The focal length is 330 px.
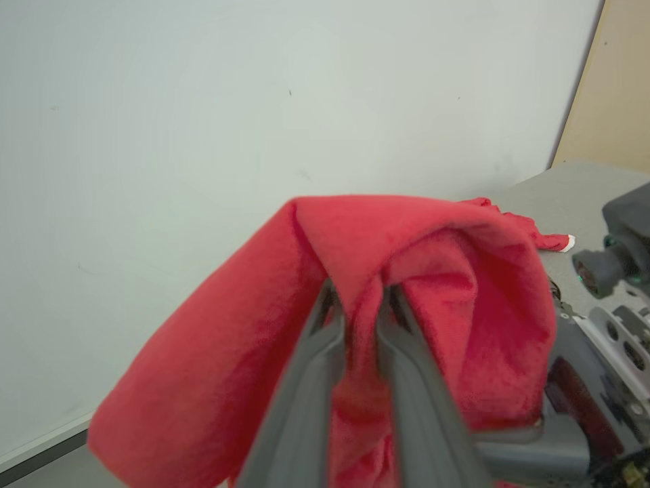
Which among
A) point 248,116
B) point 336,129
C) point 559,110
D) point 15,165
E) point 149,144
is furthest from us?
point 559,110

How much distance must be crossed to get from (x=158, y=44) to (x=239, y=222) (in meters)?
0.320

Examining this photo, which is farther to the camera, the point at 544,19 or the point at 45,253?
the point at 544,19

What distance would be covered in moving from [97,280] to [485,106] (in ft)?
3.736

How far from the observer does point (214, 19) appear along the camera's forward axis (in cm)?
53.7

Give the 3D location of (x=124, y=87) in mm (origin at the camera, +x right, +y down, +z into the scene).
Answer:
(-290, -228, 504)

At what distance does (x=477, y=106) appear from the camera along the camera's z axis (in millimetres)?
1021

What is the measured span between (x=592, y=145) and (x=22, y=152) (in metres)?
1.717

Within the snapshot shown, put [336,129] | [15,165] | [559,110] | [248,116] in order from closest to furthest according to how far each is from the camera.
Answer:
[15,165]
[248,116]
[336,129]
[559,110]

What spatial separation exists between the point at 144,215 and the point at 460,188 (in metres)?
0.993

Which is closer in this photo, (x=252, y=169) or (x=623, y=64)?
(x=252, y=169)

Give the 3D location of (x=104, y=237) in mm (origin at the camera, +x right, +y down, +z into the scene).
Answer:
(-357, -10, 562)

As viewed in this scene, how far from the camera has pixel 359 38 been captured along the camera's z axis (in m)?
0.694

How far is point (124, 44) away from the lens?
19.10 inches

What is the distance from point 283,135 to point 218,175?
0.152 meters

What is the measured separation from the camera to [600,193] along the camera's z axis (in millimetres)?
790

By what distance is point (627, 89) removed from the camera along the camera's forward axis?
1.112 metres

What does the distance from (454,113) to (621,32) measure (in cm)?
78.3

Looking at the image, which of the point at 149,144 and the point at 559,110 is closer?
the point at 149,144

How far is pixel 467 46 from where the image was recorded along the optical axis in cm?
88.6

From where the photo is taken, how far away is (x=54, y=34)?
438 millimetres

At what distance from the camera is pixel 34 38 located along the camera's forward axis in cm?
43.0

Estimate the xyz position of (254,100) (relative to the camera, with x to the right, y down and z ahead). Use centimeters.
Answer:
(-12.6, -26.0, 62.0)
